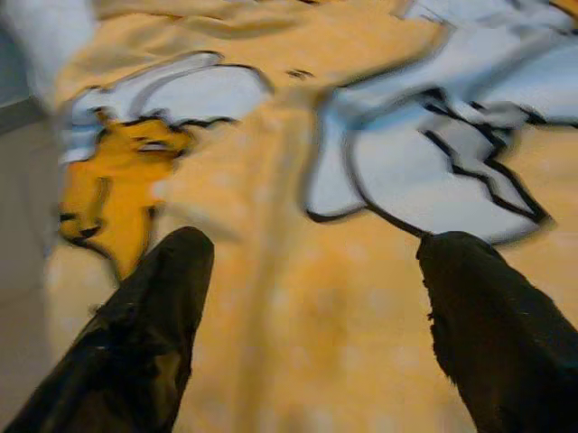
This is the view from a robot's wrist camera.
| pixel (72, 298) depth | 189 mm |
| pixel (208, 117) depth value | 247 mm |
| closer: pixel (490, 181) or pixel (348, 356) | Pixel (348, 356) |
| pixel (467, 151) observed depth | 214 mm |
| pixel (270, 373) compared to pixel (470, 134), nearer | Pixel (270, 373) |
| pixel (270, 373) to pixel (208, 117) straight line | 167 mm |
